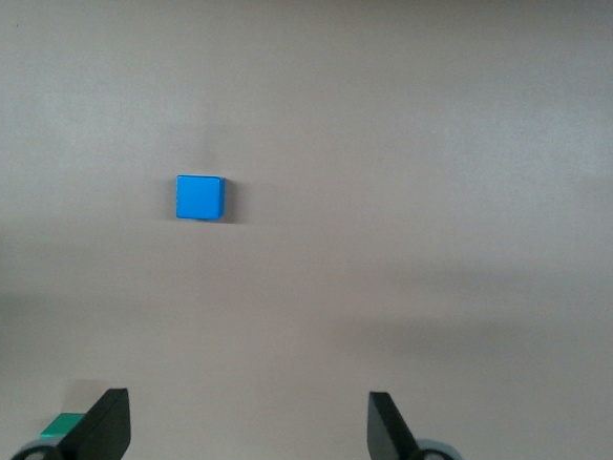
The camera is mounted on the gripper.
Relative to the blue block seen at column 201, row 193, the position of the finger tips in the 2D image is lower.
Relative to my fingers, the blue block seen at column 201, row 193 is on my left.
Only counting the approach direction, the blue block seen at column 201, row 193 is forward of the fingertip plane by 30.8cm.
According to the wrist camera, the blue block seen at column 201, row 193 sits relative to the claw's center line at 9.2cm up.
